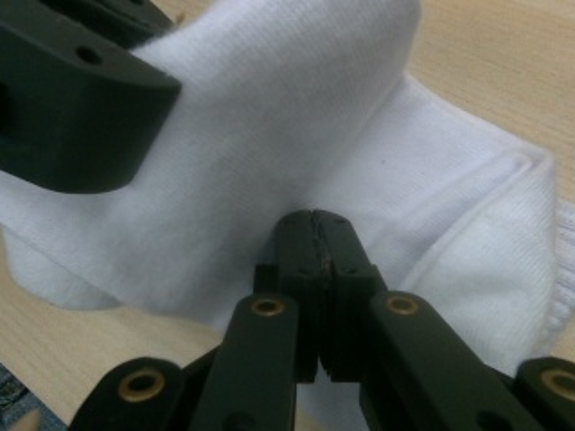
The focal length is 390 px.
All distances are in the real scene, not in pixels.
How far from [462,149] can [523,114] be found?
20 mm

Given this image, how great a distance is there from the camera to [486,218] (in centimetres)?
9.1

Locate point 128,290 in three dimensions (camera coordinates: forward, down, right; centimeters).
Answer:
(9.2, 1.8, -3.8)

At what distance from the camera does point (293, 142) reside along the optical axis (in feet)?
0.319

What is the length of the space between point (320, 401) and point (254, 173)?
0.204ft

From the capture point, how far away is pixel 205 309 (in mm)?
117

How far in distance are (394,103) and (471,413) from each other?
0.100 metres

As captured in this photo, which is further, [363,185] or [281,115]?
[363,185]

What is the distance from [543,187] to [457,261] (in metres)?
0.036

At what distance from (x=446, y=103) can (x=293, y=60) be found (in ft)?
0.215

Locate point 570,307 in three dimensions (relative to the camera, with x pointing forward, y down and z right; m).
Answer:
(0.110, 0.026, 0.079)

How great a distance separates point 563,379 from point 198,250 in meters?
0.076

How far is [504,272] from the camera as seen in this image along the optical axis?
0.087 metres

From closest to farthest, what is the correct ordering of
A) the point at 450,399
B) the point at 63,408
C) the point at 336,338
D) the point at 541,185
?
the point at 450,399
the point at 336,338
the point at 541,185
the point at 63,408

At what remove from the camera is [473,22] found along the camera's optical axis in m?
0.125

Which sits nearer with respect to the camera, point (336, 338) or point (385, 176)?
point (336, 338)

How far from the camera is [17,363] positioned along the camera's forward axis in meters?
0.145

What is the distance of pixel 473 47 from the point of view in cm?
12.4

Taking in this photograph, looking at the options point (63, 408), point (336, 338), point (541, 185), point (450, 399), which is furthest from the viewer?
point (63, 408)

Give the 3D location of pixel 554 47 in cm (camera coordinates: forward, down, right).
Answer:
(11.9, -5.1, 8.0)

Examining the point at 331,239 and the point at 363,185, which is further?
the point at 363,185

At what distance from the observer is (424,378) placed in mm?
51

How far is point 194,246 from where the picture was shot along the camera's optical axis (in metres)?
0.097
